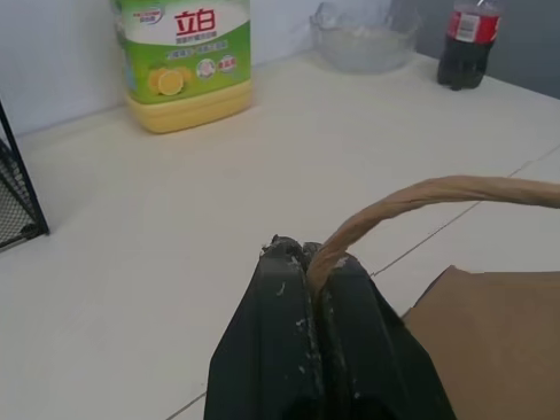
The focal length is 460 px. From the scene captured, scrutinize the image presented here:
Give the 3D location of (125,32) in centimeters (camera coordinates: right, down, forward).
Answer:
(-15.0, -17.2, 43.4)

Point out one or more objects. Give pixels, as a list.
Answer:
- tan string handle (469,189)

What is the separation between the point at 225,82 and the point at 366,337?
1.570 ft

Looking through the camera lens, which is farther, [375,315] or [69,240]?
[69,240]

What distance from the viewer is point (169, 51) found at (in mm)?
451

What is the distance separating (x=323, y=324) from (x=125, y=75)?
472 mm

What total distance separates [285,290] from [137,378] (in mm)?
238

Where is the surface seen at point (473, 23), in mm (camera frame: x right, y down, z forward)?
(233, -226, 557)

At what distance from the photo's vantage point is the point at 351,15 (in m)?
0.764

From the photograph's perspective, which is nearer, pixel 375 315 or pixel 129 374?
pixel 375 315

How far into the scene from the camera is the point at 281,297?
0.071 metres

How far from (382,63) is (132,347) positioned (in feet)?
1.739

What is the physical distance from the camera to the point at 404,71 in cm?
67.4

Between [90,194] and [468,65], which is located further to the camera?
[468,65]

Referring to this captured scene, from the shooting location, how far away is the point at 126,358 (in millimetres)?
283

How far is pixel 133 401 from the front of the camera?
26.1cm

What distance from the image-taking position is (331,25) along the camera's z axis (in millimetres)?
726

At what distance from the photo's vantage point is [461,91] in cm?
62.2
